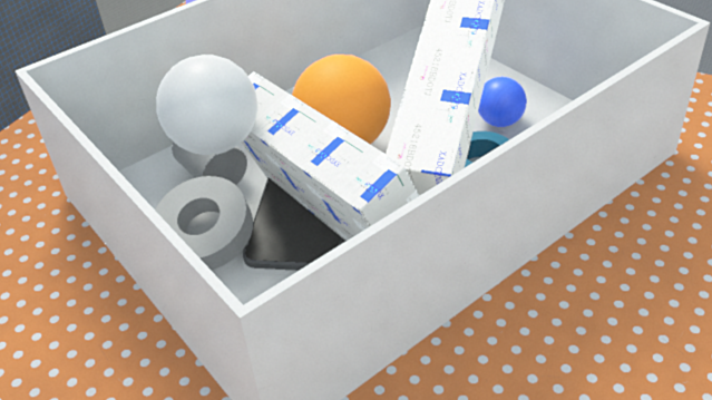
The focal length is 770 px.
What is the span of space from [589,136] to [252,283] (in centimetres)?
25.3

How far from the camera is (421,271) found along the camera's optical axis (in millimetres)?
459

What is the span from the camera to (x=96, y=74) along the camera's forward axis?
58.7 cm

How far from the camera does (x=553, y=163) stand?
498 mm

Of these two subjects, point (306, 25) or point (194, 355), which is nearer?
point (194, 355)

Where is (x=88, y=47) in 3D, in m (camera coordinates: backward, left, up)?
(-0.572, 0.199, 0.114)

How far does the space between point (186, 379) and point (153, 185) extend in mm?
195

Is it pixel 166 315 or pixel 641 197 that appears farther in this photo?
pixel 641 197

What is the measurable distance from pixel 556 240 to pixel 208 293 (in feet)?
0.904

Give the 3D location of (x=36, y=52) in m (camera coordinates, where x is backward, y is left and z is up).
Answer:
(-1.029, 0.428, 0.197)

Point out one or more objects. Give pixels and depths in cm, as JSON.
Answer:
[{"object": "ball", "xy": [501, 101], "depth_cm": 63.0}, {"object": "box", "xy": [451, 62], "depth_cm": 51.8}]

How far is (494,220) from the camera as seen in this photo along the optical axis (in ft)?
1.591

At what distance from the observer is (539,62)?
69.2cm

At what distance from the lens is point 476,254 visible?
493 mm

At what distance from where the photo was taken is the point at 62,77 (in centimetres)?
57.1

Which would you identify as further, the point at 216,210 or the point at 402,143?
the point at 216,210

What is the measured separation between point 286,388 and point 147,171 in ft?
0.935

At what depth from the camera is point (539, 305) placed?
51.8 centimetres
